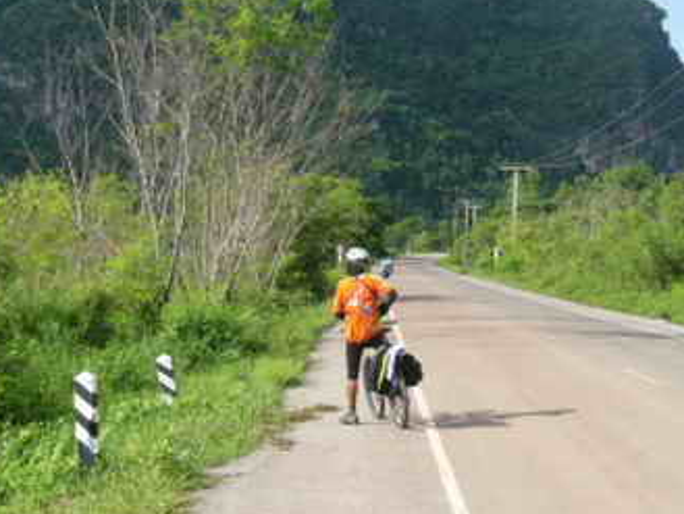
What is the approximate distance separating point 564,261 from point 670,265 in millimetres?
18934

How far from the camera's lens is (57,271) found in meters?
23.2

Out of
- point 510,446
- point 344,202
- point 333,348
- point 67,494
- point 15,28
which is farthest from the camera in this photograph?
point 15,28

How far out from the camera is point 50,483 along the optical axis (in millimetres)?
9860

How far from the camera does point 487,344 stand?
23993 mm

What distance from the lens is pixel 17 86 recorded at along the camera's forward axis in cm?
5178

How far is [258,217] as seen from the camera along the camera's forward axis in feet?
84.8

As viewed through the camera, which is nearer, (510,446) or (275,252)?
(510,446)

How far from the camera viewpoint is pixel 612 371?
1846cm

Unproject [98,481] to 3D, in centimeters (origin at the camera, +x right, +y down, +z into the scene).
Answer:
(-201, 185, 964)

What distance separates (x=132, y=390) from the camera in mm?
16309

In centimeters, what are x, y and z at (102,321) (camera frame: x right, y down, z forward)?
(-407, 109, 1974)

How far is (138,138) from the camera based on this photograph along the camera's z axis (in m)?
24.2

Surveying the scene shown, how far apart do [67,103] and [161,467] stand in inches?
644

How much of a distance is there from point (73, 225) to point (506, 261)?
2237 inches

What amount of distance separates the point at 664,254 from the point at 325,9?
70.5 ft

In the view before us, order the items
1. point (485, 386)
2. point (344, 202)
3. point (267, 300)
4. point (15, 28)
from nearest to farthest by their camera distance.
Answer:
point (485, 386)
point (267, 300)
point (344, 202)
point (15, 28)

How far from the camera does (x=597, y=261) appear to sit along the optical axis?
171 ft

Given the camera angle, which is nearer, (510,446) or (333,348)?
(510,446)

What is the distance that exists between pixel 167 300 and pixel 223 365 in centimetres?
356

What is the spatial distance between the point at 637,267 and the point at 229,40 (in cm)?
2546

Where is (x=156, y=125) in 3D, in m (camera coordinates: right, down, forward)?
(-3.65, -2.59, 22.68)

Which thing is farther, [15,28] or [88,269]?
[15,28]
